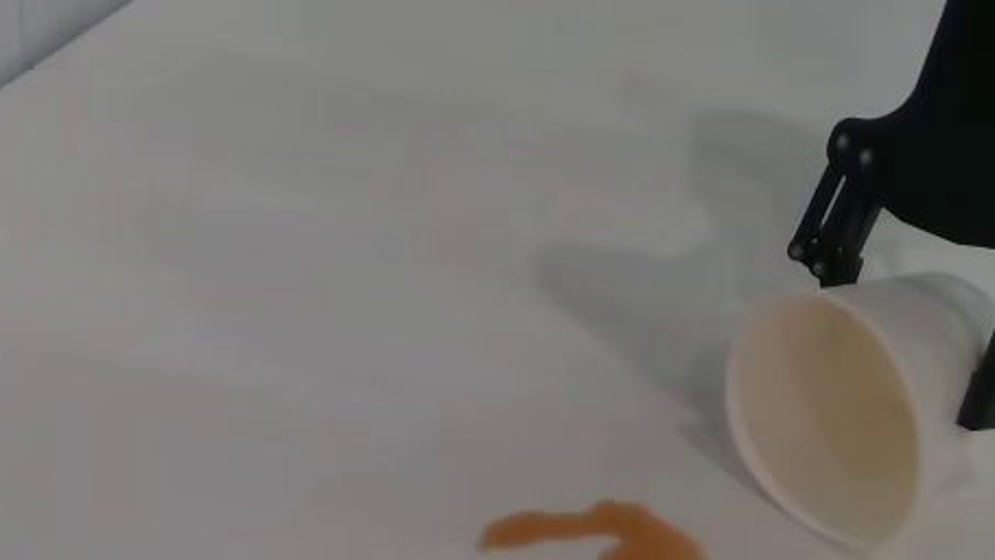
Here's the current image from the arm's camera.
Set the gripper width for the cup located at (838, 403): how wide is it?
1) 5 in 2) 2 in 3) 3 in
3

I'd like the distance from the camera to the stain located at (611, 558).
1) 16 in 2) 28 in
1

